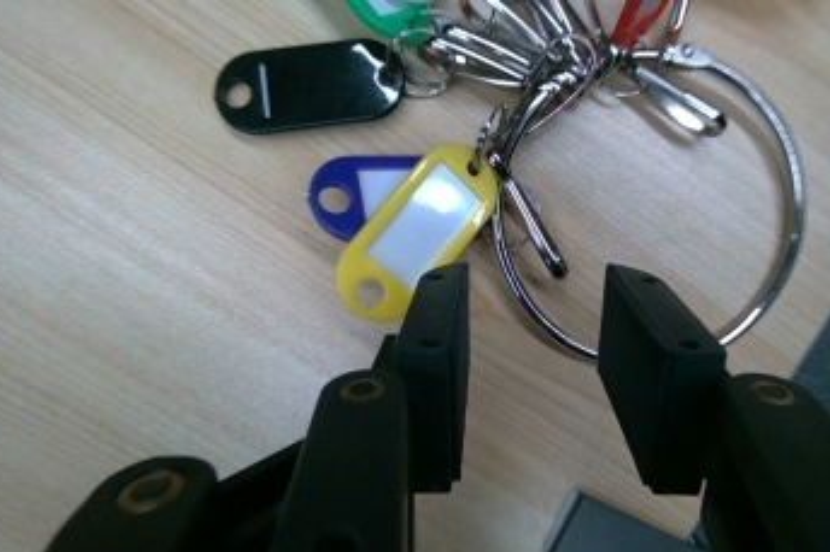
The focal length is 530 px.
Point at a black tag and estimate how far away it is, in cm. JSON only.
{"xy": [305, 83], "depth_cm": 13.2}
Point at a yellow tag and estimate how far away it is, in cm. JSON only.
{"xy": [413, 227], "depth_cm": 13.3}
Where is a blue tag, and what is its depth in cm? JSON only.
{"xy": [346, 191], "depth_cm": 13.7}
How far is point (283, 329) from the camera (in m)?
0.139
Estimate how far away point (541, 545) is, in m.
0.150
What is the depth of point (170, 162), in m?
0.133
